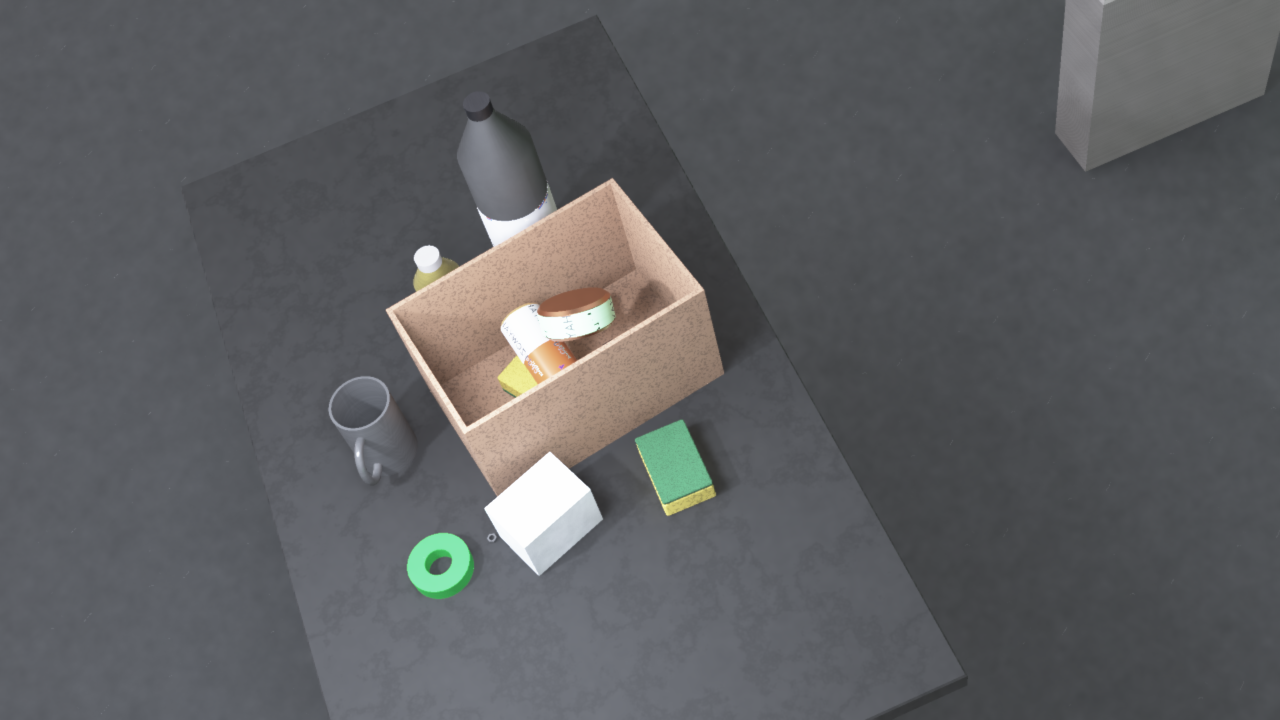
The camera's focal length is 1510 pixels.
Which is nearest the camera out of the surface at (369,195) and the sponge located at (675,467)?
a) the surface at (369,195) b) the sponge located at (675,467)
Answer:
b) the sponge located at (675,467)
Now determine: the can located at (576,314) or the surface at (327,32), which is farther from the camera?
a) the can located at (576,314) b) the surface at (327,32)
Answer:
b) the surface at (327,32)
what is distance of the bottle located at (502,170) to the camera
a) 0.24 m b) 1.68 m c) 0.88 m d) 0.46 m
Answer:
b) 1.68 m
